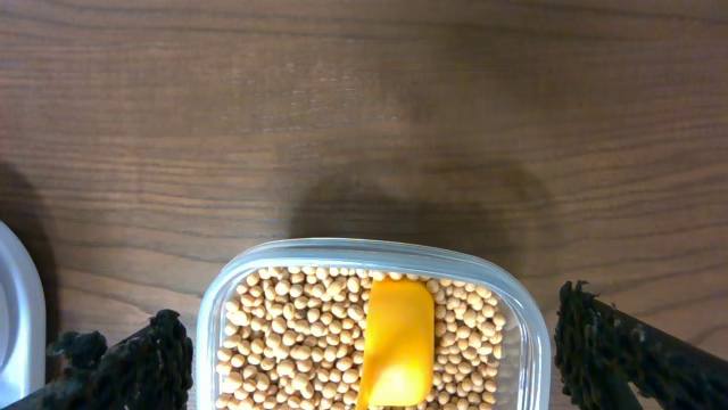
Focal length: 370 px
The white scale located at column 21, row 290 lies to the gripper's left.
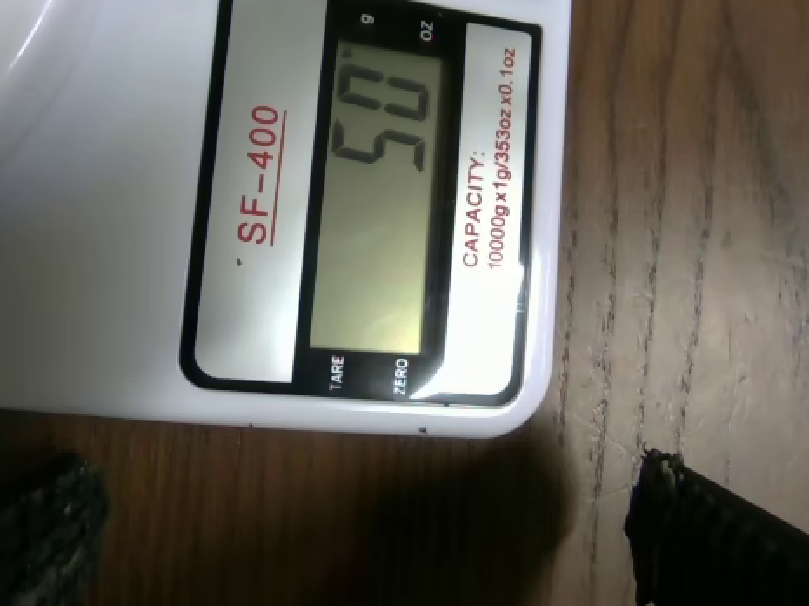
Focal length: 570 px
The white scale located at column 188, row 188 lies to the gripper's left.
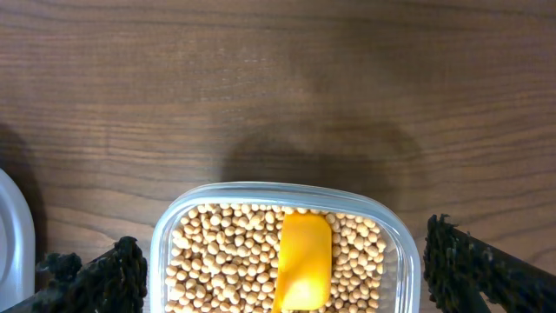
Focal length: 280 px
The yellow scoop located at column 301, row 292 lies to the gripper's right.
